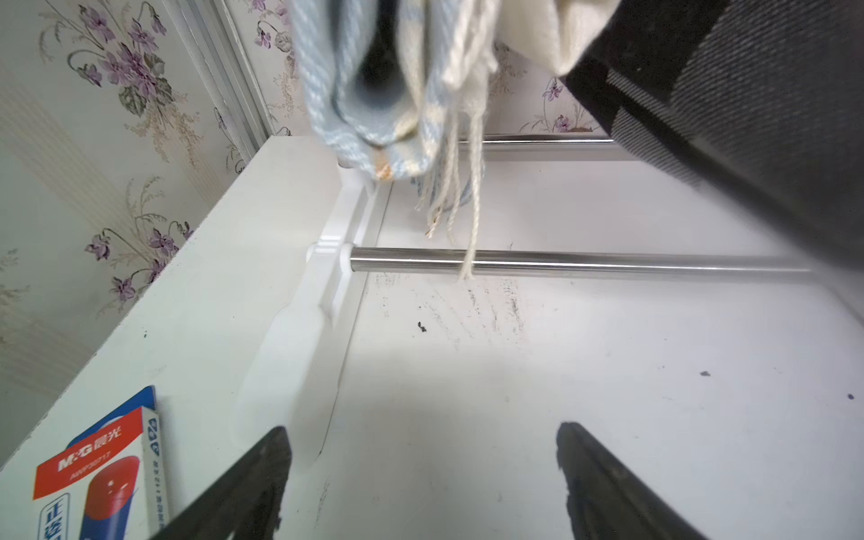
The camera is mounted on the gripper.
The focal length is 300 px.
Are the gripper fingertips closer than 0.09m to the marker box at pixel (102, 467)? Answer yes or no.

no

